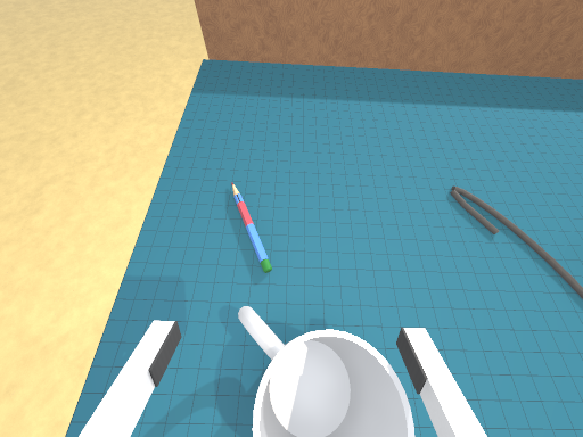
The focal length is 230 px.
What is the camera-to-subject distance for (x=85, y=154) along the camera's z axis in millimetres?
1346

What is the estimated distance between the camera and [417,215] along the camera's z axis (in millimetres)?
268

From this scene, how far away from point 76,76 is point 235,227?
230.3cm

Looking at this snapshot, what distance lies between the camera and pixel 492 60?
456 millimetres

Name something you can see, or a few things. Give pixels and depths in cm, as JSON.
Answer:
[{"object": "mug", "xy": [326, 387], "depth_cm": 18.4}, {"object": "pencil", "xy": [252, 231], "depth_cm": 24.2}]

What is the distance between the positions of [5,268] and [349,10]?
159.1 cm

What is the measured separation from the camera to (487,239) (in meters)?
0.257

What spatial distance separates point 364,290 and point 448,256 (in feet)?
0.329

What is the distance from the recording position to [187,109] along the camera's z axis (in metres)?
0.339

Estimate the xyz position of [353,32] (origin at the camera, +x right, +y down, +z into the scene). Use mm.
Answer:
(111, -333, 419)

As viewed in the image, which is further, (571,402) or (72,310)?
(72,310)

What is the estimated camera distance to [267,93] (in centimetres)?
36.4

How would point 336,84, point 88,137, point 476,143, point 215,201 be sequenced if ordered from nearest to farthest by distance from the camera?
point 215,201, point 476,143, point 336,84, point 88,137

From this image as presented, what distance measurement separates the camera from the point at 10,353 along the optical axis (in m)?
0.875

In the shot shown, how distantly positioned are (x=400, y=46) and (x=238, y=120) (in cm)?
34.8

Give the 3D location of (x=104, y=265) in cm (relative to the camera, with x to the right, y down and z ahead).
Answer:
(-83.5, 21.1, 104.5)

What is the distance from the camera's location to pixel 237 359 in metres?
0.195

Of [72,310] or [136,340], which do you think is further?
[72,310]
